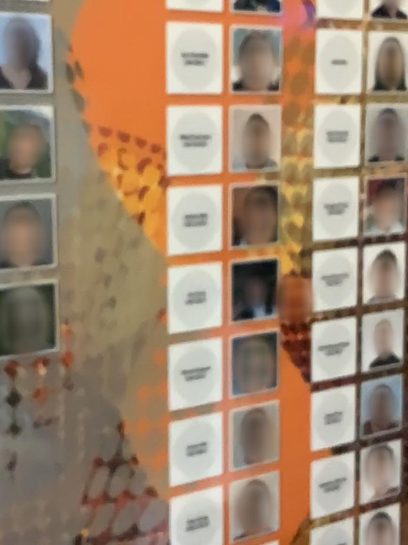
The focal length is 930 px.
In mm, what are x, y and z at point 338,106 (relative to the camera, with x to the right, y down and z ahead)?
(163, -201, 1148)

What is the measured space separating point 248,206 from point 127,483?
0.34 m

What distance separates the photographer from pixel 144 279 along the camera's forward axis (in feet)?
3.32

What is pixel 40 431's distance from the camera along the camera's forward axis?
963mm

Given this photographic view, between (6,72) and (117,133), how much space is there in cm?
14

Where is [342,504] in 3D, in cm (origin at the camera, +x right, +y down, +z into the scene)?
(18, 30, 124)

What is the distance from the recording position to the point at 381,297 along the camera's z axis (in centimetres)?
124

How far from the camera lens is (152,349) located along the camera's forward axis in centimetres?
103

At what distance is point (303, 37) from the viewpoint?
110 centimetres

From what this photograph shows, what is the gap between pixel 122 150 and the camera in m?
0.98

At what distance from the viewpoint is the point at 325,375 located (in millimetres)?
1194

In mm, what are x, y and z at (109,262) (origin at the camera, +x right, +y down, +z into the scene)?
(-100, -10, 985)

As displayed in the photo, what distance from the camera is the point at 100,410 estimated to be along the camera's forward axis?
1.00 metres

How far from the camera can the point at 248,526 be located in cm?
115
